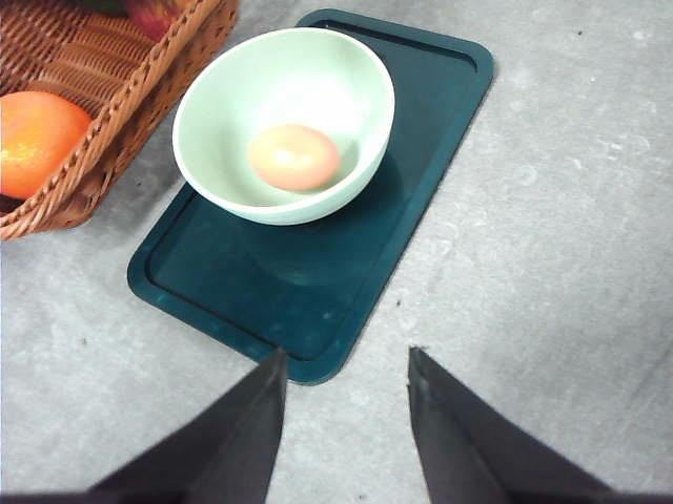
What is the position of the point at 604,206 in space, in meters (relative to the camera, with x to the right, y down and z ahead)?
(0.157, -0.027, 0.290)

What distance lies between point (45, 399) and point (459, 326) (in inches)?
10.26

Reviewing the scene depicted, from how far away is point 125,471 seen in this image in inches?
2.82

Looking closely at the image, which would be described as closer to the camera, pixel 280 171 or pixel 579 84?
pixel 280 171

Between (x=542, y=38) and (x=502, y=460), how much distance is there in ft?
1.158

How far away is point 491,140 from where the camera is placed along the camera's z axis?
0.321 metres

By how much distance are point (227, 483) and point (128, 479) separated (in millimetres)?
16

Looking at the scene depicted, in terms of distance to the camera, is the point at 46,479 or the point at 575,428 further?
the point at 46,479

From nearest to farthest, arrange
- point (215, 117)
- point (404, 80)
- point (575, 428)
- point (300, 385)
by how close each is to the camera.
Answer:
point (575, 428), point (300, 385), point (215, 117), point (404, 80)

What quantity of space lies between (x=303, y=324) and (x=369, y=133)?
0.418 ft

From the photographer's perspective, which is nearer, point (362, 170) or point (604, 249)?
point (362, 170)

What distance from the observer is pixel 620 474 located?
0.769ft

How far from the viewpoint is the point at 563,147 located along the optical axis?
1.017 ft

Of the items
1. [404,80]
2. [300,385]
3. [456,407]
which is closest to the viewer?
[456,407]

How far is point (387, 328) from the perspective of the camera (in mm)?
283

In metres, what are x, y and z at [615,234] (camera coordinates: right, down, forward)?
(0.159, -0.009, 0.282)

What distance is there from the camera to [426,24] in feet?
1.223

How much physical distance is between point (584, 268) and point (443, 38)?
0.196 metres

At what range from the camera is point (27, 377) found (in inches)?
12.14

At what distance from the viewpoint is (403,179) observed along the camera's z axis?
1.042ft

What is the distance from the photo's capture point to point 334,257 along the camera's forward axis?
0.996 feet

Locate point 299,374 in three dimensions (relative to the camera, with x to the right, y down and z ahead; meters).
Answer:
(-0.027, 0.071, 0.273)

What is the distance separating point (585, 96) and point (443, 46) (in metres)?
0.105
